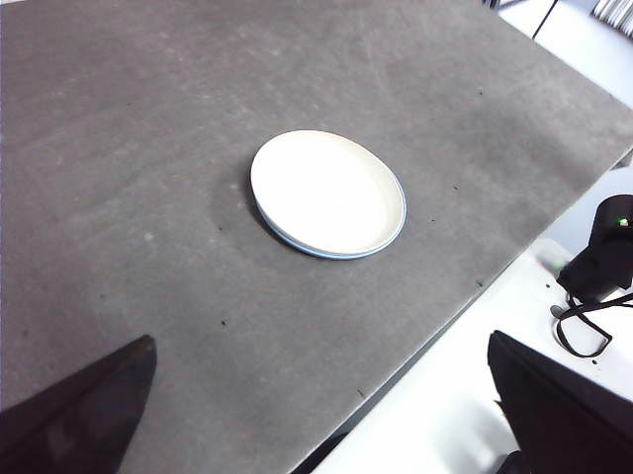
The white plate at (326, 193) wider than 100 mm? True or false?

True

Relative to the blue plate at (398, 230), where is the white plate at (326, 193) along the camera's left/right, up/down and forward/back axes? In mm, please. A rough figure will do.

88 to the left, then 50 up, then 31 forward

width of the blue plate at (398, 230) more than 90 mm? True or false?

True

